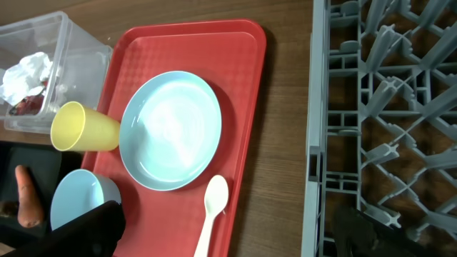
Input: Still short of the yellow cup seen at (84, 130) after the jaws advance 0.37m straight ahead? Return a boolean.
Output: false
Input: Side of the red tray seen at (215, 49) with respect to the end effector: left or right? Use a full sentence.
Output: Measured against the claw, the red tray seen at (215, 49) lies left.
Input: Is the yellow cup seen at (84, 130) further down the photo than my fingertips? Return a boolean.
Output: False.
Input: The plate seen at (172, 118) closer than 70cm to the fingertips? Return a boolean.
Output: true
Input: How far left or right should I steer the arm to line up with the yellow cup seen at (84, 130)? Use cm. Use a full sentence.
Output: The lateral move that lines the hand up with the yellow cup seen at (84, 130) is 20.6cm left.
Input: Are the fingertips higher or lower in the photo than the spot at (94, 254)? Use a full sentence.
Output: The fingertips are higher in the photo.
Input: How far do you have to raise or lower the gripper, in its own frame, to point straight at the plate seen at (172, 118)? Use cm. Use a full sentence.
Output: The gripper's vertical error to the plate seen at (172, 118), expressed in its own frame, is 6.9cm down.
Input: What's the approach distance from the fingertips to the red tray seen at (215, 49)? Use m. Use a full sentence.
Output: Measured along the approach axis, the fingertips are short of the red tray seen at (215, 49) by 0.318m.
